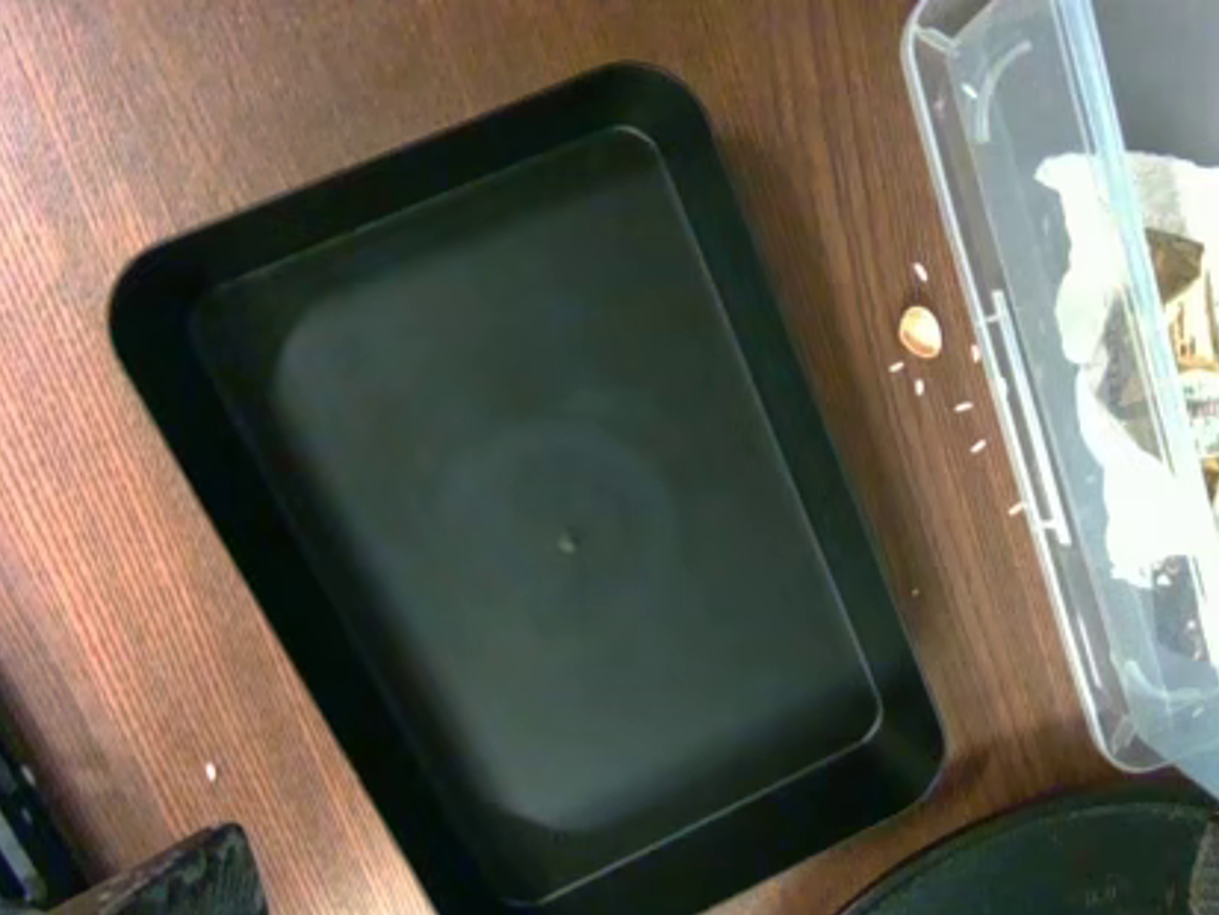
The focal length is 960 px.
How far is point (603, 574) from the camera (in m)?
0.35
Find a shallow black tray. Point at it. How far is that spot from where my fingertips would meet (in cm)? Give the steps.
Where the fingertips would meet: pixel (727, 874), depth ≈ 9.5 cm
Shallow black tray: pixel (458, 358), depth ≈ 32.9 cm
Ahead = object depth - fingertip depth = 32.9 - 9.5 = 23.4 cm
Right of the fingertips ≈ -9.5 cm
Down from the fingertips ≈ -9.4 cm
Straight-line distance = √(ahead² + right² + down²) = √(23.4² + (-9.5)² + (-9.4)²) = 26.9 cm
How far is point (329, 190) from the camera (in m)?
0.29
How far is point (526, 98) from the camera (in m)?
0.29
